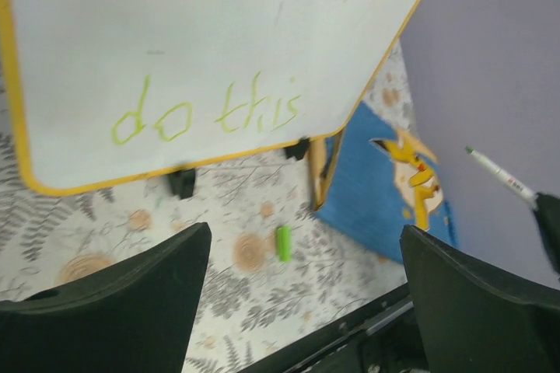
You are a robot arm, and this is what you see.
Prompt: Along the approach direction, how far must the gripper still advance to reach the marker at (522, 190)?
Response: 10.6 cm

Prompt: The gripper needs to line up with the marker at (522, 190); what side-to-side move does that take?
Response: 18.7 cm right

Prompt: How far away from the fingertips is the whiteboard at (155, 85)?
Response: 14.5 cm

